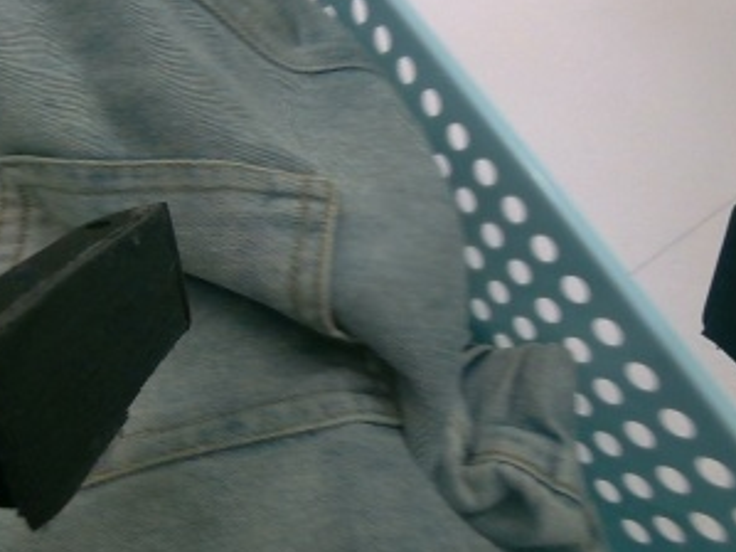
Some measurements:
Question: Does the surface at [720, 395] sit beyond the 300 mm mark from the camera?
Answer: No

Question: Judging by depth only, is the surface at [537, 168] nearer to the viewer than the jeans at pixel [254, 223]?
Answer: No

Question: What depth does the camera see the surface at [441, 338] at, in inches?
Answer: It's 5.6 in away.

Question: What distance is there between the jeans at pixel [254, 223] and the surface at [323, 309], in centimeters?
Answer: The distance is about 2.6 cm.

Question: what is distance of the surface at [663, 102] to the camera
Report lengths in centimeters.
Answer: 30.2 cm.

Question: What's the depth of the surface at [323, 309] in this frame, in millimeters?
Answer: Estimated at 127 mm.

